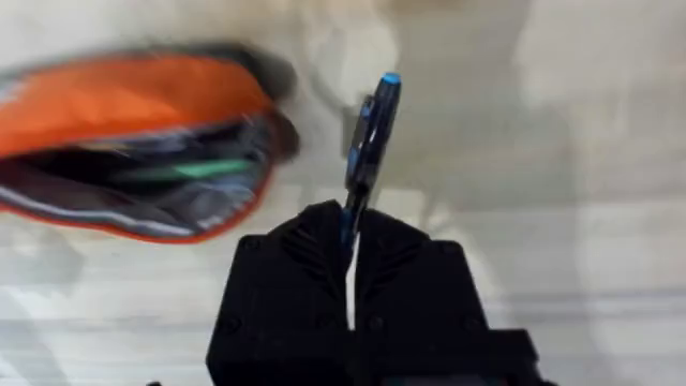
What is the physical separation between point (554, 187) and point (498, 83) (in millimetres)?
87

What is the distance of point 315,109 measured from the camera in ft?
0.89

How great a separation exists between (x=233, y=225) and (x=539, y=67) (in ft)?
0.68

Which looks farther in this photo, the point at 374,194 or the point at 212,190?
the point at 374,194

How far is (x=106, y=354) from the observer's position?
429 mm

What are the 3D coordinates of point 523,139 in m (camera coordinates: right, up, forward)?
(0.117, 0.031, 0.261)

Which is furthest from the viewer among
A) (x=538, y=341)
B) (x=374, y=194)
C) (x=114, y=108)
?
(x=538, y=341)

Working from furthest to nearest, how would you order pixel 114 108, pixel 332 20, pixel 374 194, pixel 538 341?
pixel 538 341 > pixel 374 194 > pixel 332 20 > pixel 114 108

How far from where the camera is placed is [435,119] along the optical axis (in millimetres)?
262

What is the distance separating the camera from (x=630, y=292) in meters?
0.31

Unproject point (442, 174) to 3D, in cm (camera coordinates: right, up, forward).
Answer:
(6.8, 0.9, 28.1)

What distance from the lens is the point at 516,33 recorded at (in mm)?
231

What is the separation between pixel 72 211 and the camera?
224 mm

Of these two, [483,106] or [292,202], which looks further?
[292,202]

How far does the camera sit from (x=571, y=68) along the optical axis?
23.6cm

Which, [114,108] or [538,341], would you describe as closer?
[114,108]

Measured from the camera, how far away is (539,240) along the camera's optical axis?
296 millimetres

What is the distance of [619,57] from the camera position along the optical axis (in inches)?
9.06

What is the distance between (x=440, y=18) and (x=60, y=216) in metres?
0.25

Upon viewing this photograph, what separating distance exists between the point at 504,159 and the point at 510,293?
12.1 cm

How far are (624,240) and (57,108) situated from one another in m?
0.37

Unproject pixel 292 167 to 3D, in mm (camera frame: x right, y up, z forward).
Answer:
(-42, 14, 294)

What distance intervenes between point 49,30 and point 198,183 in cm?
14.6
